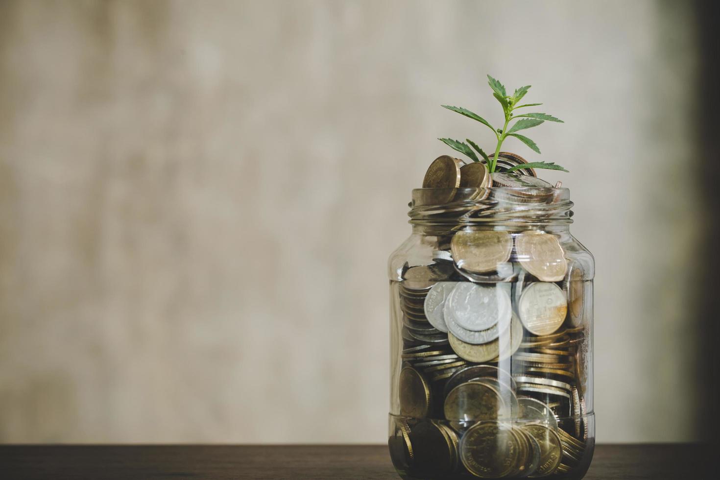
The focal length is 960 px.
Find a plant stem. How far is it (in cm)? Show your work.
Location: (499, 143)
Edges: (490, 173), (508, 113)
Span in pixels = √((508 - 490)² + (173 - 113)²) = 63 px
Physical span ≈ 2.5 cm
Depth = focal length × physical span / span in pixels = 960 × 2.5 / 63 = 38.1 cm
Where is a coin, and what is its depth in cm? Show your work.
Location: (479, 373)
Edges: (448, 380), (510, 374)
Span in pixels = √((510 - 448)² + (380 - 374)²) = 62 px
Physical span ≈ 2.2 cm
Depth = focal length × physical span / span in pixels = 960 × 2.2 / 62 = 34.1 cm
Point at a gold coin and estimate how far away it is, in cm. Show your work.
Location: (473, 402)
Edges: (443, 405), (502, 400)
Span in pixels = √((502 - 443)² + (405 - 400)²) = 59 px
Physical span ≈ 2.1 cm
Depth = focal length × physical span / span in pixels = 960 × 2.1 / 59 = 34.2 cm
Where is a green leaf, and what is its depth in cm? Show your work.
Location: (537, 166)
Edges: (505, 170), (566, 170)
Span in pixels = 566 - 505 = 61 px
Physical span ≈ 2.3 cm
Depth = focal length × physical span / span in pixels = 960 × 2.3 / 61 = 36.2 cm
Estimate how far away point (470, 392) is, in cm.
33.7
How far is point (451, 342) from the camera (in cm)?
34.0
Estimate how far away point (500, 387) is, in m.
0.337
